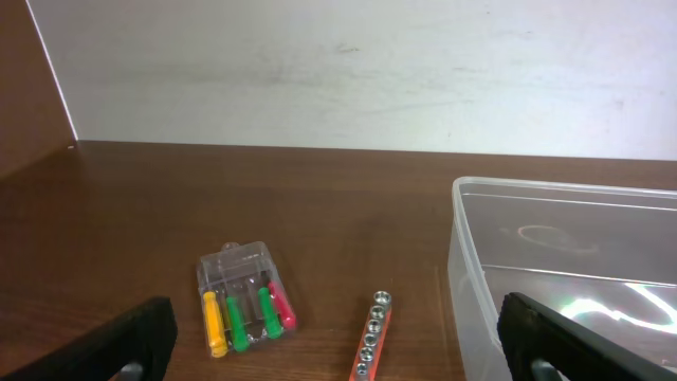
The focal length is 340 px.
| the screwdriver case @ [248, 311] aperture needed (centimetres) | 7.2 |
